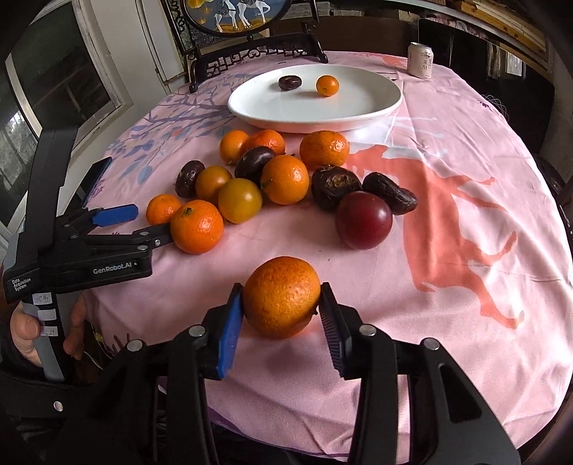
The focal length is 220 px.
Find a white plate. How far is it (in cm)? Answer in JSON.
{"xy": [367, 96], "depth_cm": 27.6}
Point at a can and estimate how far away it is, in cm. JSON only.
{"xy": [418, 70], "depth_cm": 33.2}
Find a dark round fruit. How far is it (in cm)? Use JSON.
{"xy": [331, 183], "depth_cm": 16.6}
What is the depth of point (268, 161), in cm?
17.5
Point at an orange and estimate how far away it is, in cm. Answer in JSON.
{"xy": [281, 294], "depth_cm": 9.9}
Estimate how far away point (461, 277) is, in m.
0.12
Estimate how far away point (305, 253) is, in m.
0.16
